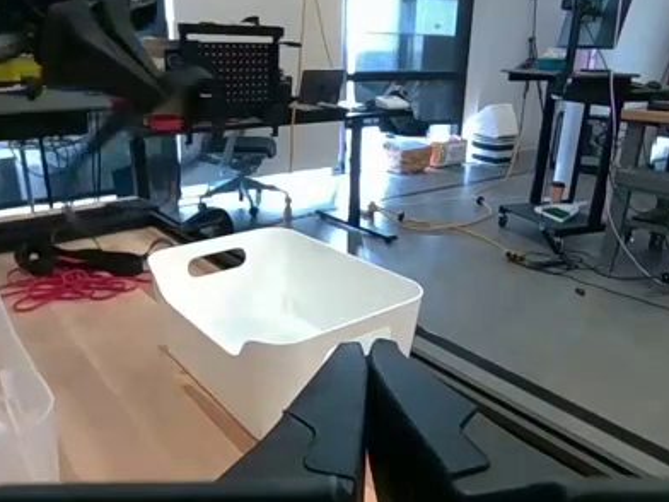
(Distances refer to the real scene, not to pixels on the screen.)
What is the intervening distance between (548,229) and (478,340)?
139.1 centimetres

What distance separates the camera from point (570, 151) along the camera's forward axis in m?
4.015

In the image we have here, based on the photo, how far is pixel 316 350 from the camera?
1.067ft

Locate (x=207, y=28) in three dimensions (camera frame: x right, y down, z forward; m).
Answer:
(-0.550, -0.958, 2.406)

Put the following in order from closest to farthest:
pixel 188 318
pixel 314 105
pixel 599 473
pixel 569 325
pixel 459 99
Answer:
pixel 599 473 → pixel 188 318 → pixel 569 325 → pixel 314 105 → pixel 459 99

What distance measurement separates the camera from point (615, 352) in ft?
7.381

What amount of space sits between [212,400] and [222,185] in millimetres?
3768

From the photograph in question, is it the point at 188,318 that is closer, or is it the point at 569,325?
the point at 188,318

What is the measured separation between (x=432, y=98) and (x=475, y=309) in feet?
11.241

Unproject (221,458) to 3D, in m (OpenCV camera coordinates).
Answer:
(-0.071, 0.129, 0.337)

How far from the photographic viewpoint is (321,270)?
1.586 feet

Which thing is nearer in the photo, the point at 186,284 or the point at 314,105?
the point at 186,284

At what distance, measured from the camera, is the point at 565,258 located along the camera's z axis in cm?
322.2

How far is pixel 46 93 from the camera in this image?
43.85 inches

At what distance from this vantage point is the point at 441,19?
5285mm

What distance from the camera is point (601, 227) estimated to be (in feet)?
11.366

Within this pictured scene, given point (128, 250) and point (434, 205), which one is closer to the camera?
point (128, 250)

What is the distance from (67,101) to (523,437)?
1.047 meters

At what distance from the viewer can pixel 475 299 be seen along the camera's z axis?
2727mm

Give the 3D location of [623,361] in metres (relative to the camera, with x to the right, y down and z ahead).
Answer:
(1.131, 0.433, 2.178)

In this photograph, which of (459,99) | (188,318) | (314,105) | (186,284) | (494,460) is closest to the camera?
(494,460)

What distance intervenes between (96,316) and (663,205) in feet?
11.227

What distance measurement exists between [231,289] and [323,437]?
0.445 metres
